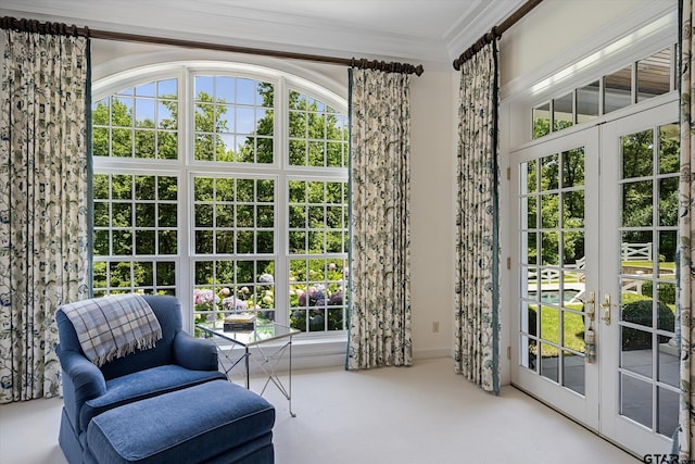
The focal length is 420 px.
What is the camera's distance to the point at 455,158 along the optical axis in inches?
171

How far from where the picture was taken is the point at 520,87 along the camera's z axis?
3.31m

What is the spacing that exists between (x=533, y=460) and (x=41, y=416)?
10.8 ft

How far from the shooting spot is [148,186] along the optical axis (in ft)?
12.5

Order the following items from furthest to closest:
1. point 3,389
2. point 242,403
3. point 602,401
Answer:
1. point 3,389
2. point 602,401
3. point 242,403

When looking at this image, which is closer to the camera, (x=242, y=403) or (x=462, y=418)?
(x=242, y=403)

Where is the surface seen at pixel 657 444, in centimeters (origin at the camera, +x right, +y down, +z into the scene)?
(174, 119, 236)

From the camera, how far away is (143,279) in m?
3.80

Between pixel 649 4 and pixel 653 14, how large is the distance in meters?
0.06

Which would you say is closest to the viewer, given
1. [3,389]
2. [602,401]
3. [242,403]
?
[242,403]

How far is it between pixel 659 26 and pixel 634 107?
0.43 meters

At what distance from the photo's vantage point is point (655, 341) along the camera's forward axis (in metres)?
2.39

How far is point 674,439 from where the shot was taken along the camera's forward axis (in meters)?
2.03

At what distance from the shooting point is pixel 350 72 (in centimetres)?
404

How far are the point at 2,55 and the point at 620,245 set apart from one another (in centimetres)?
476

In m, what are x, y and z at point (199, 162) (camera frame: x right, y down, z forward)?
(-1.37, -0.64, 3.90)

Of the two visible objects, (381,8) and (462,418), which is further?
(381,8)

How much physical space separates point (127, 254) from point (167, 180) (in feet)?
2.46

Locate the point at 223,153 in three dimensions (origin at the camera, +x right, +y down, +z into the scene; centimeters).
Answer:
(-118, -74, 399)

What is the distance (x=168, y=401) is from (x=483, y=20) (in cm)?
369

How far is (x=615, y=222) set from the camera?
2.63m

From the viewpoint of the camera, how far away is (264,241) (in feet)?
13.4
